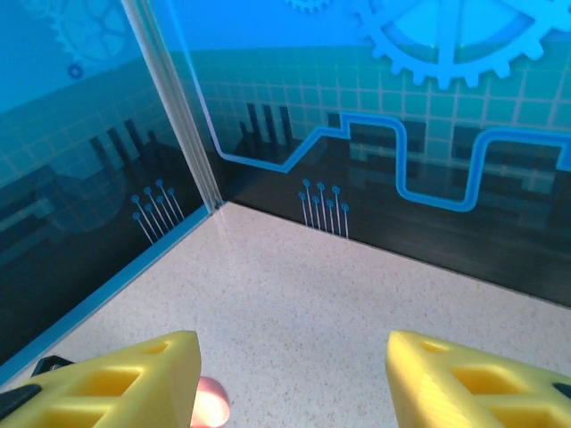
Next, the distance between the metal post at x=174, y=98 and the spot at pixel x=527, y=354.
Approximately 0.857 metres
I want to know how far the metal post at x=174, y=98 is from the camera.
Approximately 0.832 metres
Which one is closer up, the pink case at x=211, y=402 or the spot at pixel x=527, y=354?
The pink case at x=211, y=402
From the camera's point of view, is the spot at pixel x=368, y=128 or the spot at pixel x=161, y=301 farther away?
The spot at pixel x=161, y=301
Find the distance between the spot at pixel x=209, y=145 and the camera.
Approximately 0.899 metres
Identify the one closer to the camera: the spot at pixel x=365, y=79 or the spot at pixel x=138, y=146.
The spot at pixel x=365, y=79
